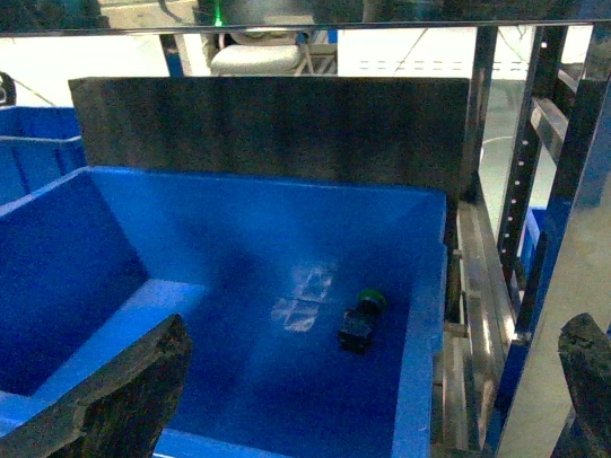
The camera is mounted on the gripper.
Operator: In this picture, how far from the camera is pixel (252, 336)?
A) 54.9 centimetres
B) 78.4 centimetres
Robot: A
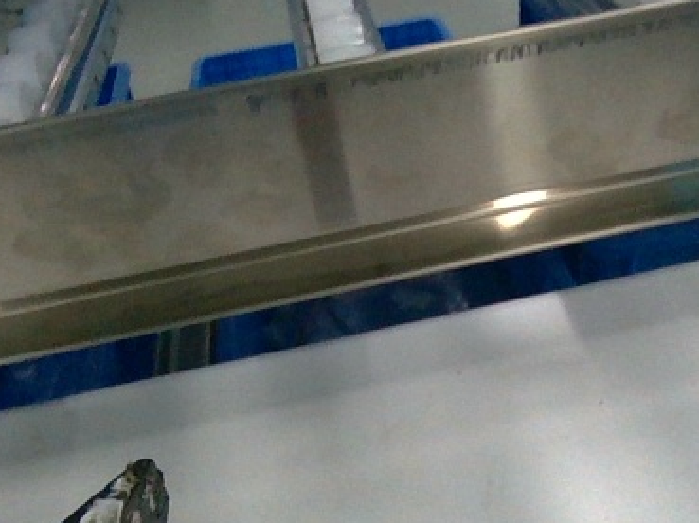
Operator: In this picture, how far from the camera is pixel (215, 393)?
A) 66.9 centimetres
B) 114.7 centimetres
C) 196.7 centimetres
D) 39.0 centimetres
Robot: D
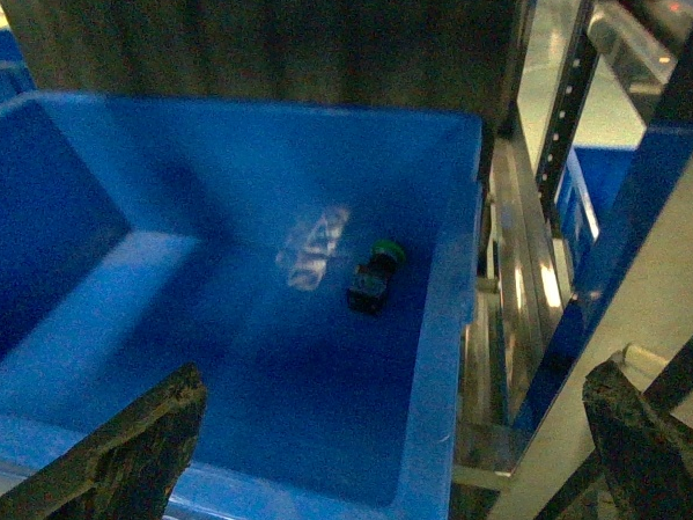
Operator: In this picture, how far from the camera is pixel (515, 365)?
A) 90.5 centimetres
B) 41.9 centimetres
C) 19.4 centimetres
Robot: B
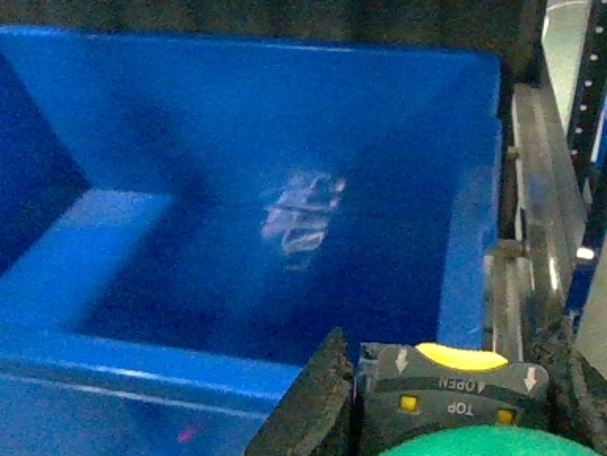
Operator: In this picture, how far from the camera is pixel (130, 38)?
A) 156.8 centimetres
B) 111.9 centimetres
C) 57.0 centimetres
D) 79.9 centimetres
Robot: C
